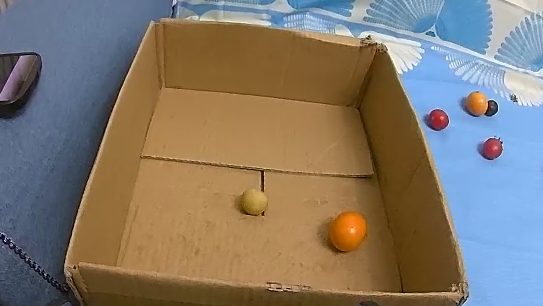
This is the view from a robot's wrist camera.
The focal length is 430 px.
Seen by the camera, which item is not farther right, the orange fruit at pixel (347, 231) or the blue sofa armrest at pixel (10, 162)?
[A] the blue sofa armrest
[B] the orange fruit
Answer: [A]
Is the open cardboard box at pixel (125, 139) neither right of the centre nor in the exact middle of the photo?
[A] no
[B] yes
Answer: [B]
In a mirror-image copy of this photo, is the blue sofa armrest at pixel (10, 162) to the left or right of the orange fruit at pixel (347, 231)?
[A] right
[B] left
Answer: [A]
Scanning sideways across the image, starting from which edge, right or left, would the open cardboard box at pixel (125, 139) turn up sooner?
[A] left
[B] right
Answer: [A]
